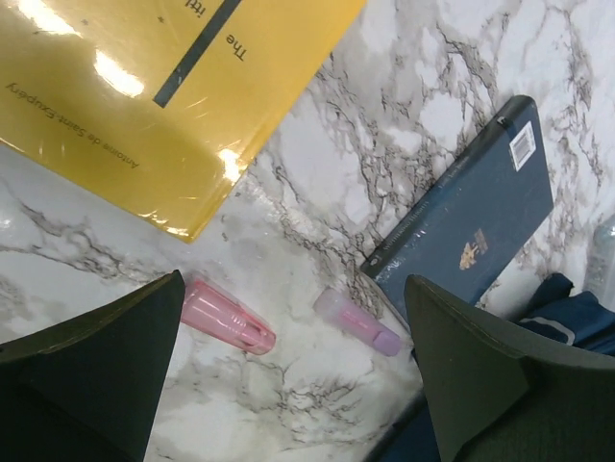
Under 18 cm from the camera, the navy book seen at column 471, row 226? no
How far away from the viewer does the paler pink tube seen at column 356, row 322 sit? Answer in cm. 31.6 cm
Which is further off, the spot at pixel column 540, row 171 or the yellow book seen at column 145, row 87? the spot at pixel column 540, row 171
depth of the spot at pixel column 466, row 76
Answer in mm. 303 mm
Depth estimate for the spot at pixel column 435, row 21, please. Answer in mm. 268 mm
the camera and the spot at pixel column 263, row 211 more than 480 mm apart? no
